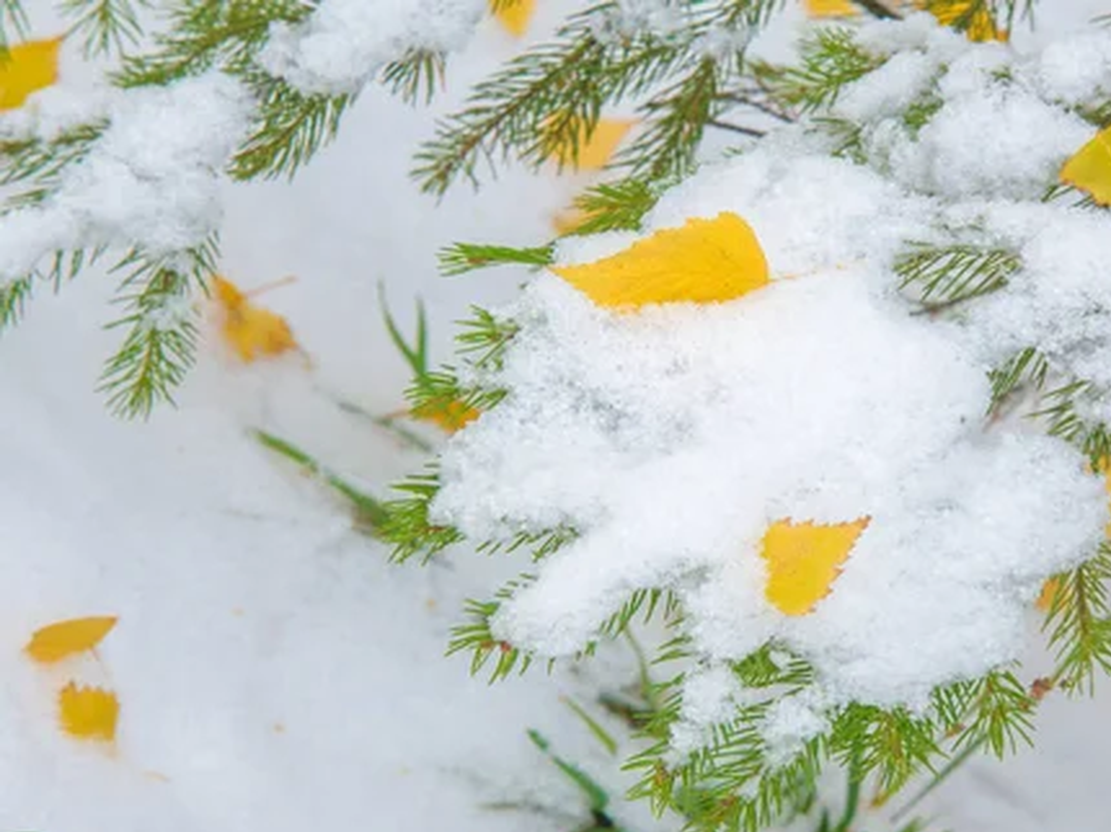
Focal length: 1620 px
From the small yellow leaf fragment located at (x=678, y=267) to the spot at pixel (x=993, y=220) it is 7.5 centimeters.
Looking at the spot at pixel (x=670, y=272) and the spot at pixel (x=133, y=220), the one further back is the spot at pixel (x=133, y=220).
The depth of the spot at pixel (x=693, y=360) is 37.1 centimeters.
